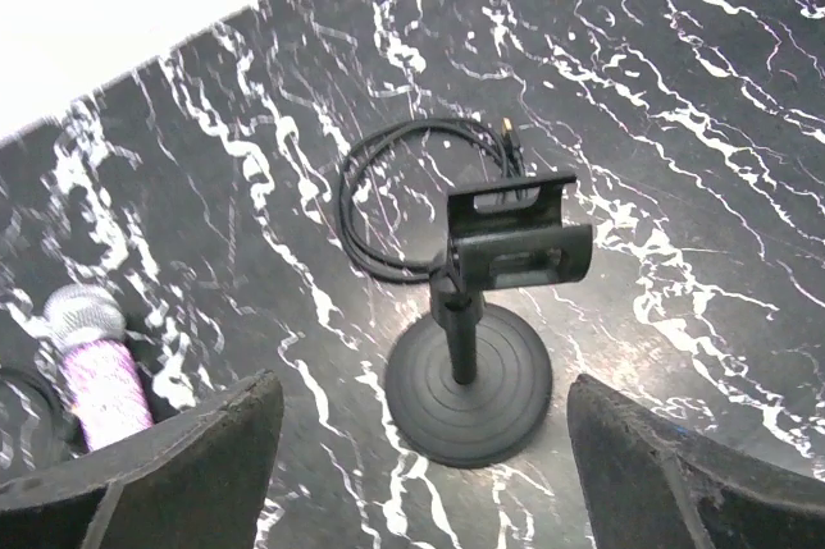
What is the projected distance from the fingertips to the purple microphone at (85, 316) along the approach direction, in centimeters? 16.6 centimeters
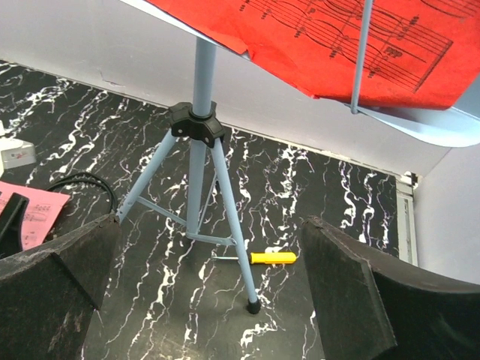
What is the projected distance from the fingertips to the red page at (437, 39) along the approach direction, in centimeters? 5.3 centimeters
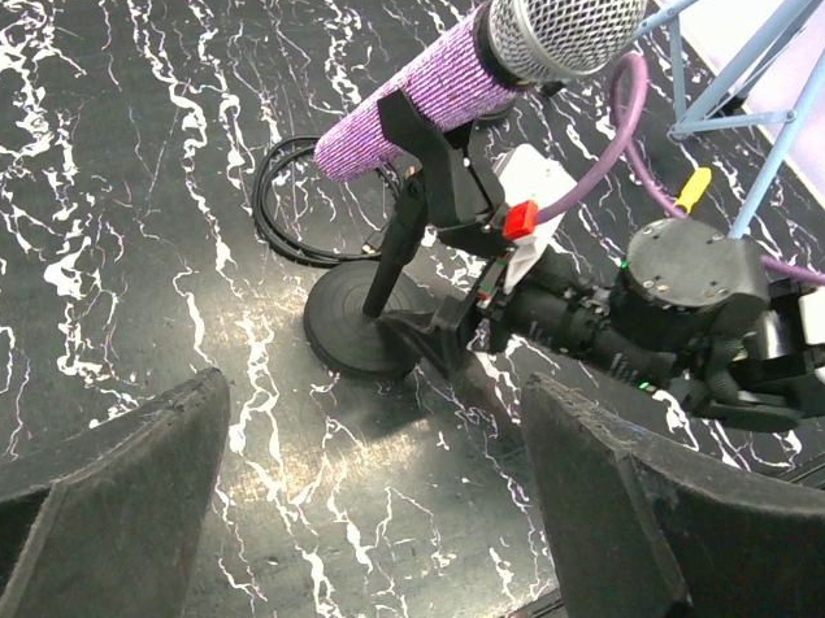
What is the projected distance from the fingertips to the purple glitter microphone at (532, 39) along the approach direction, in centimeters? 12.6 centimeters
